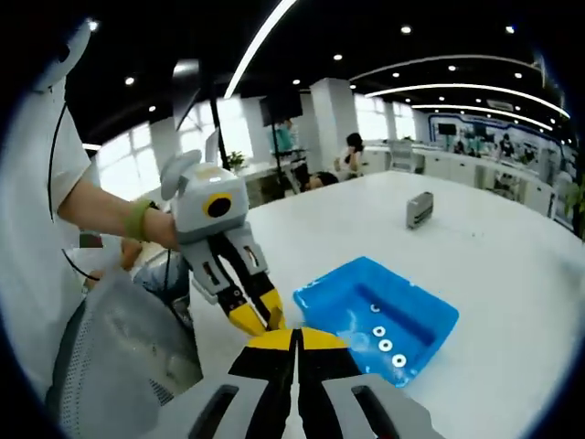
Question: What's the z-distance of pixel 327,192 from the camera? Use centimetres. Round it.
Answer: I'd say 79 cm.

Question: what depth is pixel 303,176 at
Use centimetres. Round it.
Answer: 248 cm.

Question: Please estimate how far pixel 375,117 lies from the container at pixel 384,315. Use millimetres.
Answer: Best guess: 6024 mm.

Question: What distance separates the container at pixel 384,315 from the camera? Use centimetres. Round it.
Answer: Approximately 22 cm.

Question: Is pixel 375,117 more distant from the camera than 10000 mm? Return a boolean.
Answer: False

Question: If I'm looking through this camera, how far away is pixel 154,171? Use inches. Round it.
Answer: About 121 in.

